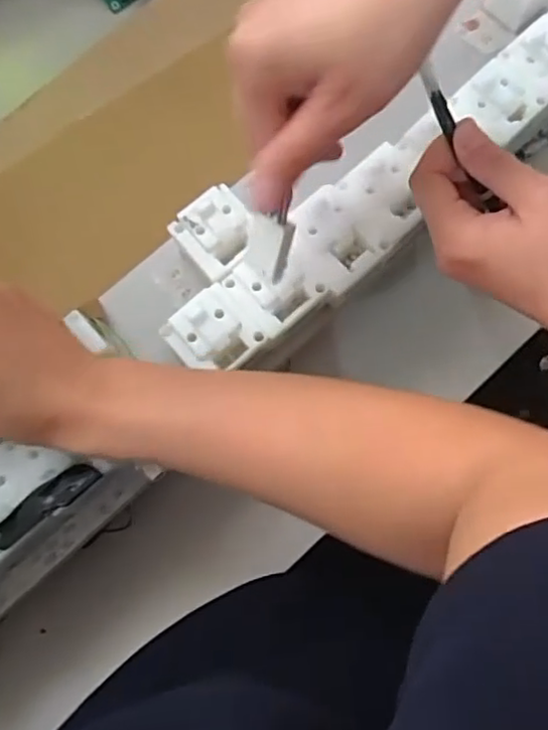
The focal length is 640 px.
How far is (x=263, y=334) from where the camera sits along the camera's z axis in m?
0.37

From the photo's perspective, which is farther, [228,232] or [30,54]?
[30,54]

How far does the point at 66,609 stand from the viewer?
464mm

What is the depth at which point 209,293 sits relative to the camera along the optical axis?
0.37 meters

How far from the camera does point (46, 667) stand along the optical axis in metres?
0.44

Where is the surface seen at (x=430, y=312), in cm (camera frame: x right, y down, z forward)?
(12.7, -4.7, 51.9)

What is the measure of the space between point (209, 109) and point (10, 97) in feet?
0.66

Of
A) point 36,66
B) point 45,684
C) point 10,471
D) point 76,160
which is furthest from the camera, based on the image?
point 36,66

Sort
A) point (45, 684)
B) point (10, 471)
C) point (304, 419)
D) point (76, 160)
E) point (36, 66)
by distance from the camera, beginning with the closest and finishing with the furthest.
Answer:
point (304, 419) → point (10, 471) → point (45, 684) → point (76, 160) → point (36, 66)

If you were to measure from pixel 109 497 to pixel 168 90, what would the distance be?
333mm

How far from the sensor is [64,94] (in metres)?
0.50

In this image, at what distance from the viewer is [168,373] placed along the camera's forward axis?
328mm

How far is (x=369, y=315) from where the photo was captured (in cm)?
51.8

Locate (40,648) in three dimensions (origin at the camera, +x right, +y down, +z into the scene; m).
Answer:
(-0.153, 0.182, 0.451)

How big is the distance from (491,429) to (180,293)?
0.22 metres

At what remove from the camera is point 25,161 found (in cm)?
50.5

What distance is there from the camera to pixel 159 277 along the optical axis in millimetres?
414

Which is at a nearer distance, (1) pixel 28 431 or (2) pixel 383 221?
(1) pixel 28 431

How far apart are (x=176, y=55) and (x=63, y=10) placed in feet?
0.43

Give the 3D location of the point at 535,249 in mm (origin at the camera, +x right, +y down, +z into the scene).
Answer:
(127, -59, 306)

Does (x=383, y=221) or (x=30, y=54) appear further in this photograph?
(x=30, y=54)

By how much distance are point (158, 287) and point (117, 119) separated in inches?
7.55

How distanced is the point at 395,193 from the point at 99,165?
27.4 cm
